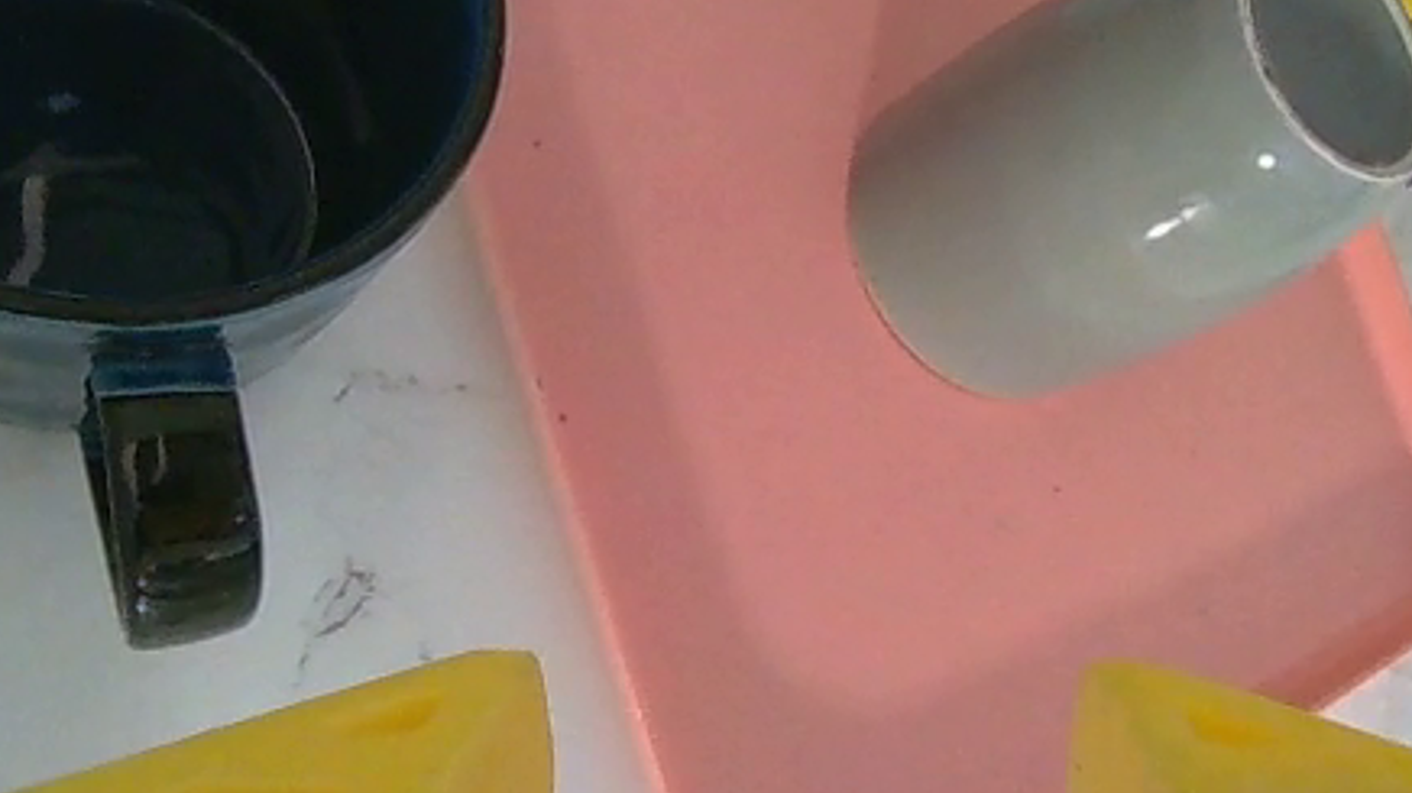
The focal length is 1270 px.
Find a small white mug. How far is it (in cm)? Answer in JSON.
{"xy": [1164, 140], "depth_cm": 22.7}
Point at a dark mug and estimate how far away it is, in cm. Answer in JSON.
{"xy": [140, 1], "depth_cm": 21.5}
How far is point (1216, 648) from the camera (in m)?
0.314
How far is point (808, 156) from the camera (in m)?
0.288
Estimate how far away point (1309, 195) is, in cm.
22.2
